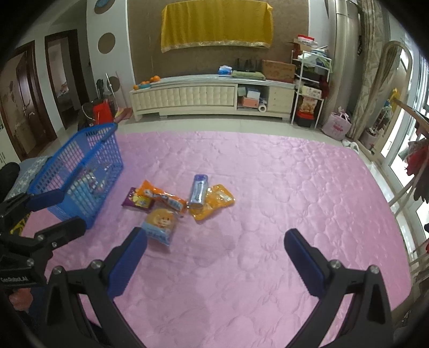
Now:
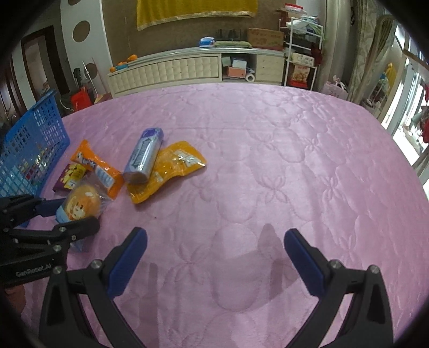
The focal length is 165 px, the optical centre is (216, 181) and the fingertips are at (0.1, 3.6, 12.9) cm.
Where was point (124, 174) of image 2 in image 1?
[189, 203]
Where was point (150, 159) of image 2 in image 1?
[203, 196]
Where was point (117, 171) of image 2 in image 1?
[183, 200]
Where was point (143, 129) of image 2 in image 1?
[192, 171]
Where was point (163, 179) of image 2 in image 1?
[212, 208]
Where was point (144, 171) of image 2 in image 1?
[202, 203]
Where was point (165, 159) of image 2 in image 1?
[211, 196]
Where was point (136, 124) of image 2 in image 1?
[185, 165]
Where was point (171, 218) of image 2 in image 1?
[217, 228]
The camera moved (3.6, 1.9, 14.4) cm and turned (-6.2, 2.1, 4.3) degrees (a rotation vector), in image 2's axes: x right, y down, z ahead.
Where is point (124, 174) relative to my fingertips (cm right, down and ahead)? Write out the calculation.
Match in image 1: (189, 203)
Lens distortion: too large to triangulate
Depth ~ 14.6 cm
Right of the camera ~ -9.2 cm
Down from the camera ~ -0.7 cm
From the fingertips = (right, down, depth) - fingertips = (-9.2, -0.7, 14.6) - (0.1, 3.6, 12.9) = (-9.3, -4.3, 1.7) cm
Would the fingertips close on that exact spot? no
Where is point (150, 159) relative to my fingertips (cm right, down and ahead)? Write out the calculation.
Match in image 1: (203, 196)
Lens distortion: too large to triangulate
Depth ~ 15.8 cm
Right of the camera ~ -6.7 cm
Down from the camera ~ -2.2 cm
From the fingertips = (right, down, depth) - fingertips = (-6.7, -2.2, 15.8) - (0.1, 3.6, 12.9) = (-6.8, -5.8, 2.9) cm
Would the fingertips close on that exact spot? no
